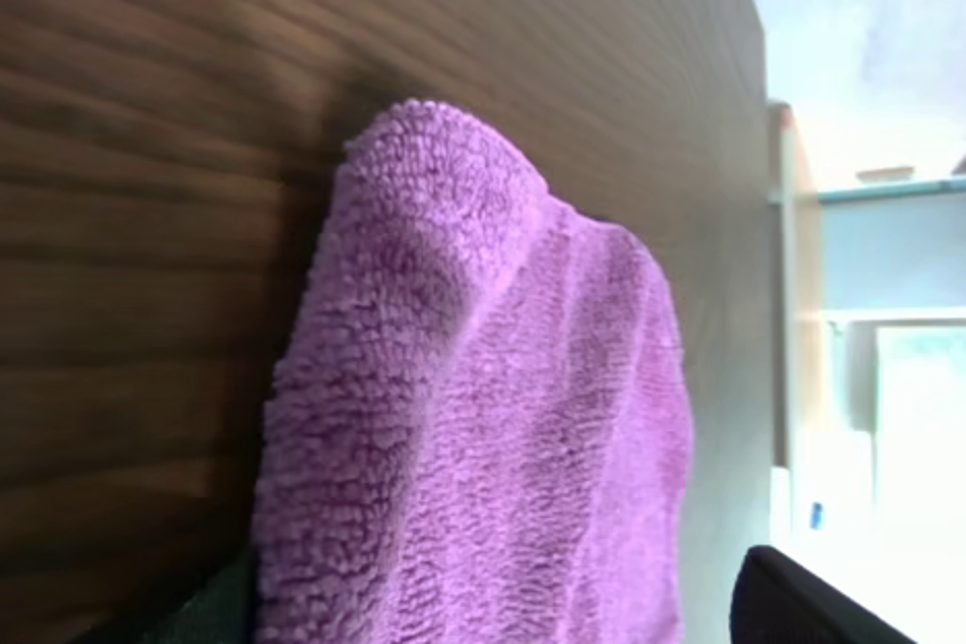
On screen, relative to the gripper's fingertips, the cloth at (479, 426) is higher.
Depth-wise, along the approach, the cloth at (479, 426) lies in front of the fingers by 6.1 centimetres.
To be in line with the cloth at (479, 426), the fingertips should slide 0.2 centimetres to the left.
